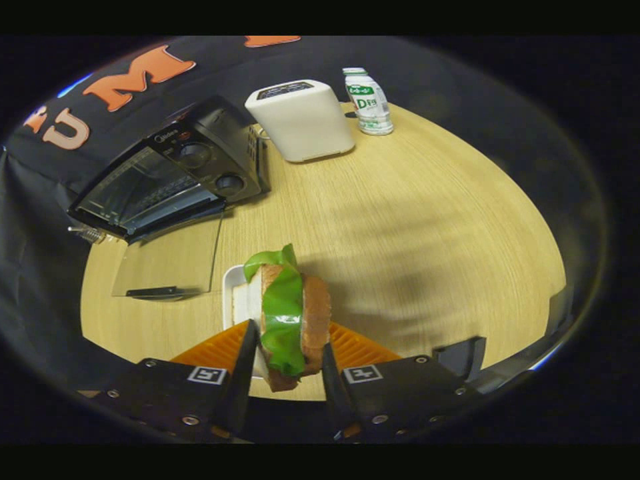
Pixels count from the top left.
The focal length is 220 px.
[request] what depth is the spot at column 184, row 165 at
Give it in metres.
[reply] About 0.196 metres from the camera.
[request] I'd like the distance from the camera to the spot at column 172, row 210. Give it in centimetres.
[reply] Somewhere near 30.6 centimetres.
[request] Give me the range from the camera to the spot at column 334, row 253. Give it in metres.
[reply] Depth: 0.252 metres.
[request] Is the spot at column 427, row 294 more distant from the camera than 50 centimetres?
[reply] No
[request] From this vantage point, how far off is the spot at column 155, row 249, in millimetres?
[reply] Somewhere near 325 millimetres.
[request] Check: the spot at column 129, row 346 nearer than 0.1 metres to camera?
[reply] No
